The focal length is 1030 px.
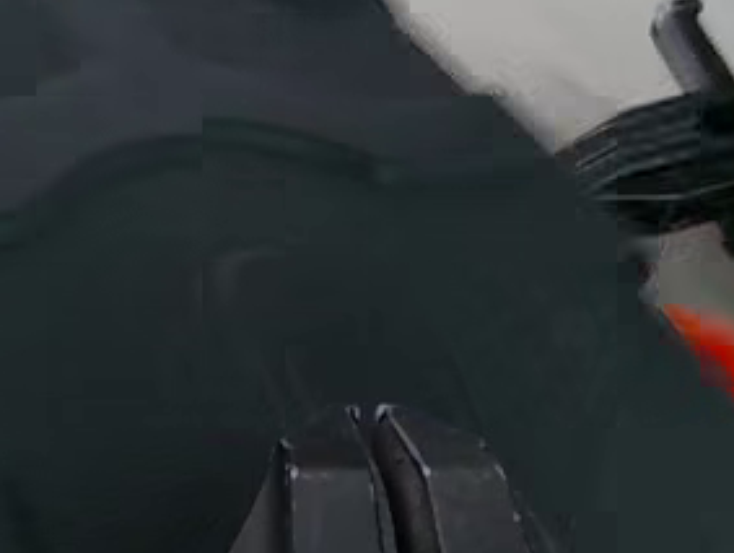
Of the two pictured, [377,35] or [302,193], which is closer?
[302,193]

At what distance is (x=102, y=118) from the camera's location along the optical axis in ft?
0.484

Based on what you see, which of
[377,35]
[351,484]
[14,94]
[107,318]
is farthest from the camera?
[377,35]

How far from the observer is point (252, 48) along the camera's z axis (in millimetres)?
175

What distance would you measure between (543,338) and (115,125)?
67 mm

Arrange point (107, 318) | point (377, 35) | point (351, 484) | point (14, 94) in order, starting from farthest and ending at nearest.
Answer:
point (377, 35), point (14, 94), point (107, 318), point (351, 484)

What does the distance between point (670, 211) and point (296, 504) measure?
20.9cm

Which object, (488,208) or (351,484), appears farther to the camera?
(488,208)

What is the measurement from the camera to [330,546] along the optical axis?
6.6 cm

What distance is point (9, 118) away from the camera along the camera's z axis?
0.144 metres

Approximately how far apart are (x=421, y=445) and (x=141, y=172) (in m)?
0.077

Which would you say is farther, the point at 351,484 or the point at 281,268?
the point at 281,268

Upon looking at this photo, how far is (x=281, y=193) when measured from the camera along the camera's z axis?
0.481 ft

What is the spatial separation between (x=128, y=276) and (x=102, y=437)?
0.026 meters

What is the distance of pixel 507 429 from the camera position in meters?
0.130

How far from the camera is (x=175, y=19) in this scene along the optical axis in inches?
6.89

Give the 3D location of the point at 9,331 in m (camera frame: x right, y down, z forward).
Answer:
(-0.041, 0.006, 0.116)

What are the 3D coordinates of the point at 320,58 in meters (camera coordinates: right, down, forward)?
(-0.008, -0.036, 0.179)

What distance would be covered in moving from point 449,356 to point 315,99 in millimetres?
53

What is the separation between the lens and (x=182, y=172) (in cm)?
14.4

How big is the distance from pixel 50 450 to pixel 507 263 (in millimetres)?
74

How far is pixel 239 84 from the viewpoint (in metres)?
0.164

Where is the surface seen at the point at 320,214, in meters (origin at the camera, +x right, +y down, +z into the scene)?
(-0.007, -0.008, 0.146)
